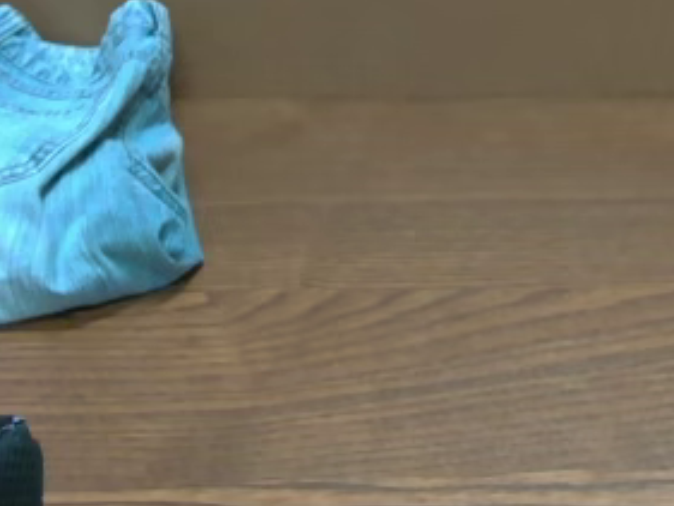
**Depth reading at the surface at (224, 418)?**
34.0 centimetres

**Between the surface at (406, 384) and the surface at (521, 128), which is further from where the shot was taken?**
the surface at (521, 128)

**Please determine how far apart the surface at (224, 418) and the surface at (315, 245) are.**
13.4 centimetres

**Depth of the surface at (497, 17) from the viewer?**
57.0 centimetres

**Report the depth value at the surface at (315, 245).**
44.7 centimetres

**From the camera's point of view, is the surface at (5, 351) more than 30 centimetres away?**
yes

